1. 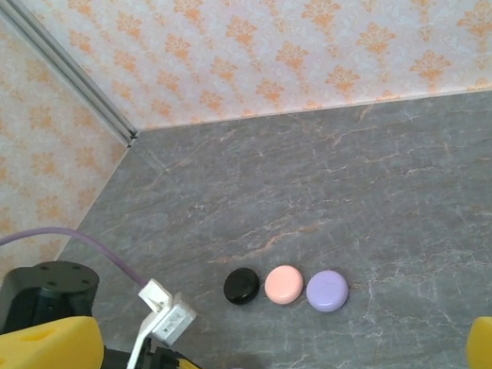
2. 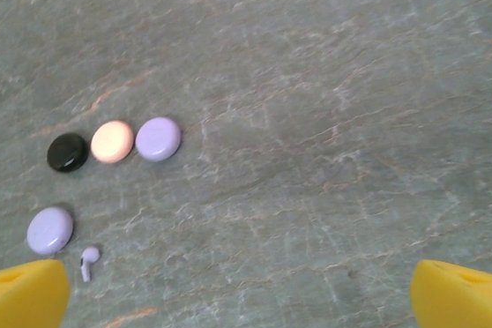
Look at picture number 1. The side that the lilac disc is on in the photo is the right.
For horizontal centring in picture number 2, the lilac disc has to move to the right.
